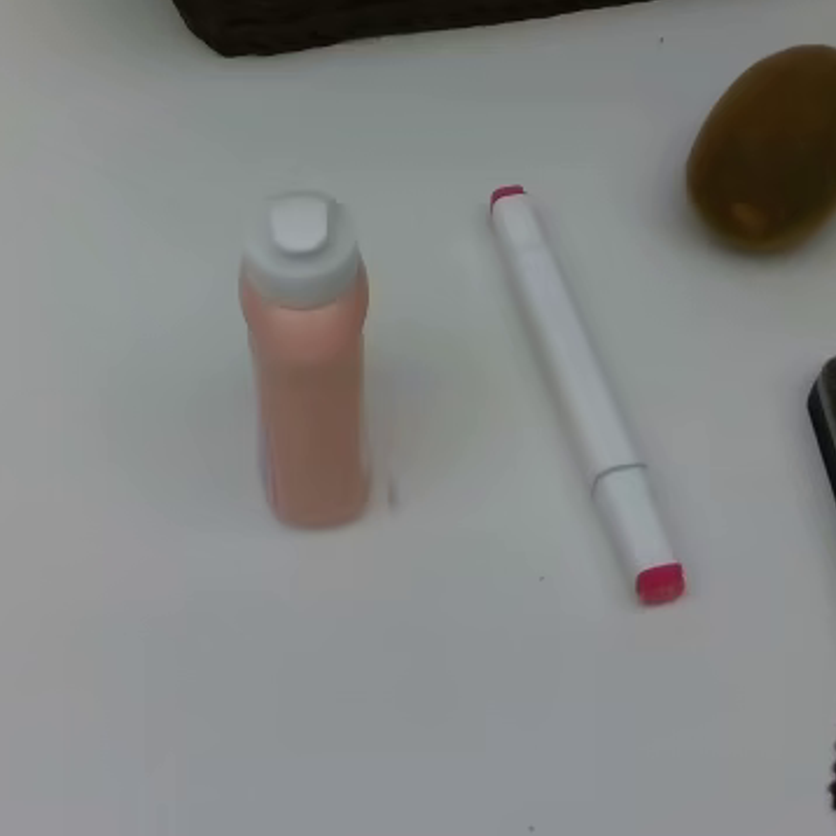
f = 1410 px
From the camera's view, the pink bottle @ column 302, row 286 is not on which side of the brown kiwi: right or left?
right
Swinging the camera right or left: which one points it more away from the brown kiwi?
left
